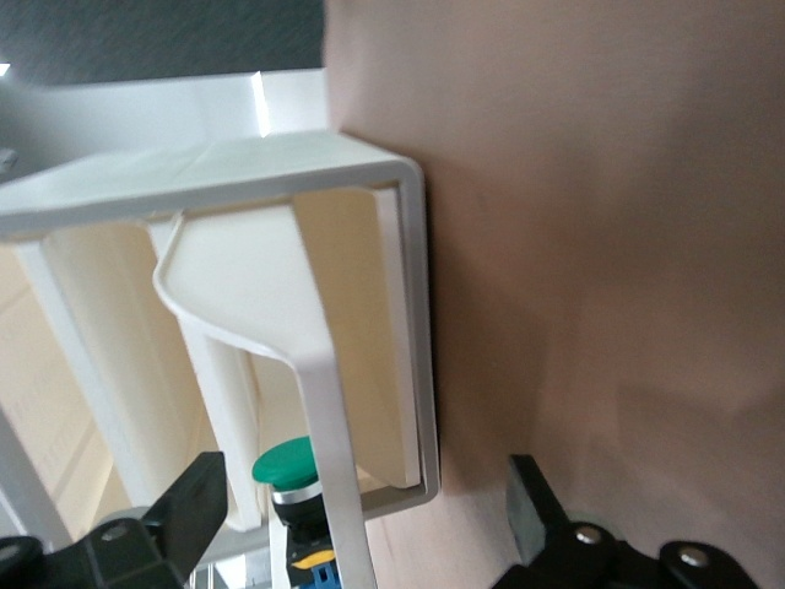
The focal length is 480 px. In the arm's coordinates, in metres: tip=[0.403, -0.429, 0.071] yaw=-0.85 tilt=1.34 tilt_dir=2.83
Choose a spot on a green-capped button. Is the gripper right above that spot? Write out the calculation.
Green-capped button: at (285, 466)
Spot straight below the gripper: (567, 427)
Offset right in the image ≈ -0.061 m
Offset up in the image ≈ -0.062 m
Image right, in the arm's axes = (cos(yaw), sin(yaw)) = (cos(-0.85), sin(-0.85)) = (0.660, -0.751)
Image up, in the arm's axes = (-sin(yaw), cos(yaw)) = (0.751, 0.660)
Move = offset right * image right + offset up * image up = -0.061 * (0.660, -0.751) + (-0.062) * (0.751, 0.660) = (-0.087, 0.005) m
Target = tip + move = (0.403, -0.429) + (-0.087, 0.005) = (0.316, -0.424) m
Distance to move = sqrt((-0.087)^2 + 0.005^2) = 0.087 m
Lined up (within 0.02 m)? 0.087 >= 0.02, so no
